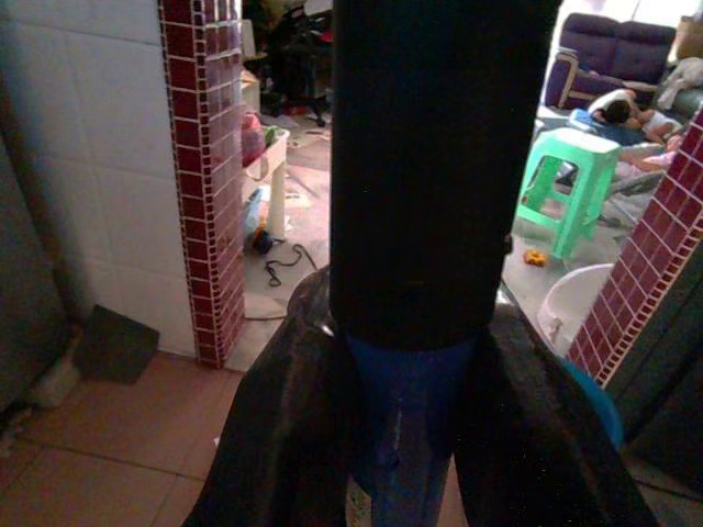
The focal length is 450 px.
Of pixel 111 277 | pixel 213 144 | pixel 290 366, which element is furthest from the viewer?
pixel 111 277

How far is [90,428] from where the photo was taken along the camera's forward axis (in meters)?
0.91

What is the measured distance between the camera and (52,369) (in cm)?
94.4

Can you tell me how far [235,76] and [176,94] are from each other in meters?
0.15

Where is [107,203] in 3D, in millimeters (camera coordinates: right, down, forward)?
(-487, -110, 895)

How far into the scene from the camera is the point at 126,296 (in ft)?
3.37

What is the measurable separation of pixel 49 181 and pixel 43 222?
0.10m

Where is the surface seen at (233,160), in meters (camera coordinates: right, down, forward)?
(-0.236, -0.197, 0.904)

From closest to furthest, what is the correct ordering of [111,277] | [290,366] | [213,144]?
[290,366] < [213,144] < [111,277]

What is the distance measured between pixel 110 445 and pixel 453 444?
1013 mm

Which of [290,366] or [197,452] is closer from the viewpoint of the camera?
[290,366]

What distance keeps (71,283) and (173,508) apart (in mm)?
549

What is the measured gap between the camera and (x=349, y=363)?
67 mm

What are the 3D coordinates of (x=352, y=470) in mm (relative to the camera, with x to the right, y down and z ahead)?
(0, 38, 80)

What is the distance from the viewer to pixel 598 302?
1.01 metres

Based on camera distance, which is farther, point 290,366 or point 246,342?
point 246,342

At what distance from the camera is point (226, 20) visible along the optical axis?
2.487ft

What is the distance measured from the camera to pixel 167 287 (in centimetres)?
97.8

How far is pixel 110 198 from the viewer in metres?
0.89

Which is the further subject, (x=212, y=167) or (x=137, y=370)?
(x=137, y=370)

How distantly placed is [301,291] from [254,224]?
4.782 ft

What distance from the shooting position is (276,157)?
1.33 metres
